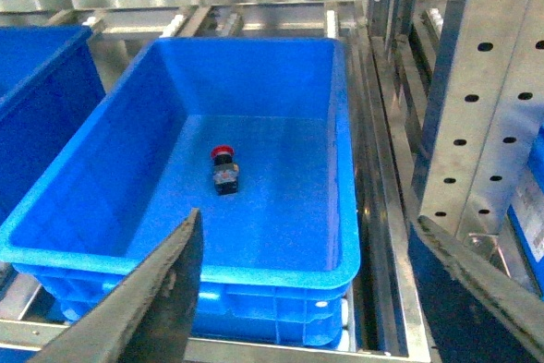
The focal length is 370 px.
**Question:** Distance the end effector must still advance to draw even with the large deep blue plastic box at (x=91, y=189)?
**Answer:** 296 mm

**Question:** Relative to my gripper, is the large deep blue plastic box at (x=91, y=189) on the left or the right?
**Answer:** Left

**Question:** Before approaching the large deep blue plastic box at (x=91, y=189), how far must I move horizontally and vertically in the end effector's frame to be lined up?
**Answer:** 239 mm to the left, then 210 mm down

